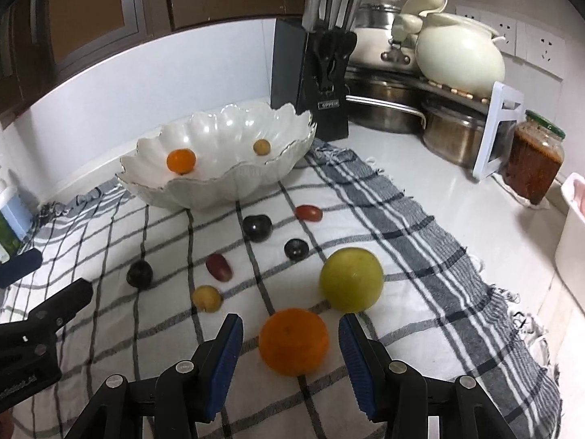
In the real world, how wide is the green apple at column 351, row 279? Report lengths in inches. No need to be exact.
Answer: 2 inches
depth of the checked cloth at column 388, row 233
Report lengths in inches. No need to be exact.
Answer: 9 inches
